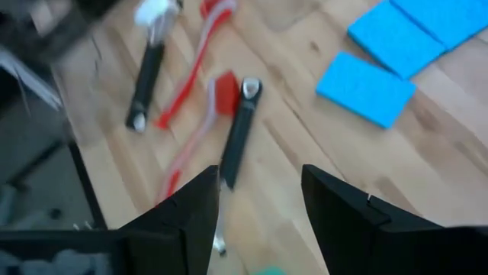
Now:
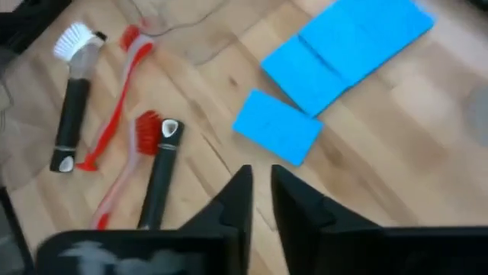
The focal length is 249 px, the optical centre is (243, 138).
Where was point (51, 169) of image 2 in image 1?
[127, 124]
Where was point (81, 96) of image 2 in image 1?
[156, 59]
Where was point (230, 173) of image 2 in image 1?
[311, 137]
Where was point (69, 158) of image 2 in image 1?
[142, 117]
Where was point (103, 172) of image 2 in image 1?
[174, 132]
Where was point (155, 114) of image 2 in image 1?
[233, 76]
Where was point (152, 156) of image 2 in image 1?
[230, 116]
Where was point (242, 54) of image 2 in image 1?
[325, 20]
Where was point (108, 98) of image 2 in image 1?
[182, 64]
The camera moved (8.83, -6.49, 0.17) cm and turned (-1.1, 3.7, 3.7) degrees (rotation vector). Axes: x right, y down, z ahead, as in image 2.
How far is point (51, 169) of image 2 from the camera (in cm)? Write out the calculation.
Same point in image 1: (127, 124)
Lens distortion: small
Corrected for the turn = (127, 124) rotated by (1.1, -3.7, -3.7) degrees = (106, 127)
Disparity in x = 106 - 51 = 55 px
Pixels from centre = 106 - 243 = -137 px
Depth = (focal length · move right - pixels from centre · move ahead) / disparity = (249 · 8.83 - (-137) · 0.17) / 55 = (2198.67 - (-23.29)) / 55 = 2221.96 / 55 = 40.4 cm
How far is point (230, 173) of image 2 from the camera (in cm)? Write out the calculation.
Same point in image 1: (311, 137)
Lens distortion: small
Corrected for the turn = (311, 137) rotated by (1.1, -3.7, -3.7) degrees = (294, 128)
Disparity in x = 294 - 230 = 64 px
Pixels from centre = 294 - 243 = 51 px
Depth = (focal length · move right - pixels from centre · move ahead) / disparity = (249 · 8.83 - 51 · 0.17) / 64 = (2198.67 - 8.67) / 64 = 2190 / 64 = 34.2 cm
